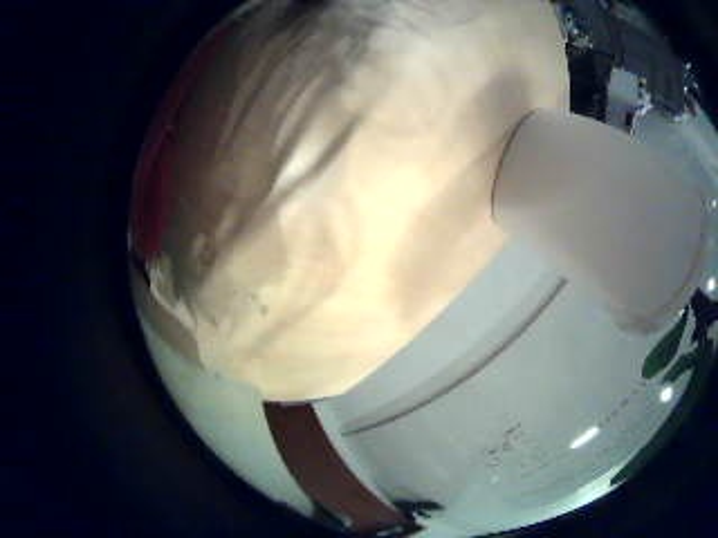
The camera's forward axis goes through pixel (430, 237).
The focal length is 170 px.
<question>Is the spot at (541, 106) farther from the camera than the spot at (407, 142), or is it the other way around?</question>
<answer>The spot at (541, 106).</answer>
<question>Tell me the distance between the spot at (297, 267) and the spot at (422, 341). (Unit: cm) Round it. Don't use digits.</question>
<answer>Eighty-one centimetres.</answer>
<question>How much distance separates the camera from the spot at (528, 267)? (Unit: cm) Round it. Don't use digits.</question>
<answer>Sixty-two centimetres.</answer>
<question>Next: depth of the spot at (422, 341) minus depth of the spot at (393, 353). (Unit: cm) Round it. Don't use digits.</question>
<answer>Forty-four centimetres.</answer>
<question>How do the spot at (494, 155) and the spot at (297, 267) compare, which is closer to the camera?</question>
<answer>The spot at (297, 267).</answer>
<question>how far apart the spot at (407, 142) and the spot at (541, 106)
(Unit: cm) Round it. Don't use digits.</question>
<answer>Seventeen centimetres.</answer>
